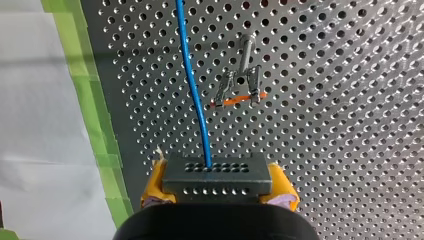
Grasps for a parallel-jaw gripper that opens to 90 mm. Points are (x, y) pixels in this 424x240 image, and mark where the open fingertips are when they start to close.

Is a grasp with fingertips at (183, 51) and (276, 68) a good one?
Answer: No

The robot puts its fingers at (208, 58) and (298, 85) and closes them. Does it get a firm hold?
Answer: No

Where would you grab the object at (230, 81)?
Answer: [[217, 53], [262, 112]]

